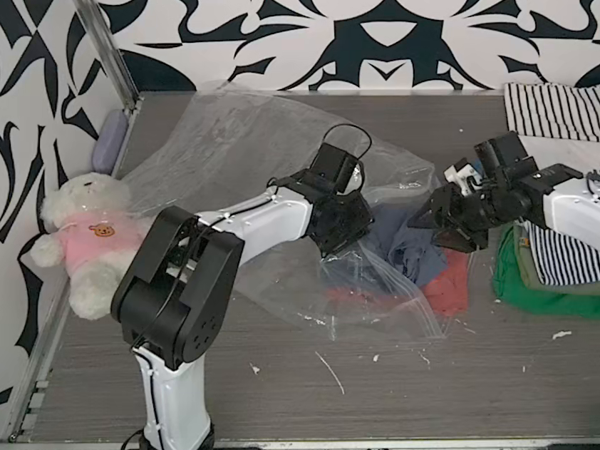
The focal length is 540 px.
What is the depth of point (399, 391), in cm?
83.3
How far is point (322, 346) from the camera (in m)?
0.864
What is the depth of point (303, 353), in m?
0.855
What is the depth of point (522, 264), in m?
0.919
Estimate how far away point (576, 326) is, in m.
0.889
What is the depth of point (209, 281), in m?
0.503
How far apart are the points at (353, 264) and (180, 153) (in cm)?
42.8
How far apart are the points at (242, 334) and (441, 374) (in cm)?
32.5
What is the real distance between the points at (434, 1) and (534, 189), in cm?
55.6
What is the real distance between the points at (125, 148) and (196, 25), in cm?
30.7
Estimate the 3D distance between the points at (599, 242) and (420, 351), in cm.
39.1
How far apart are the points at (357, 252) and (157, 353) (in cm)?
41.5
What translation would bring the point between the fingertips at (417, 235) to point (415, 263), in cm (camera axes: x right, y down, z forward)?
-0.3, 4.3, -0.8
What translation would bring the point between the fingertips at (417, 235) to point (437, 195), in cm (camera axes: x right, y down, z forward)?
2.5, -6.9, -5.0
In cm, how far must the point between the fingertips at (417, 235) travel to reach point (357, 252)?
10.5
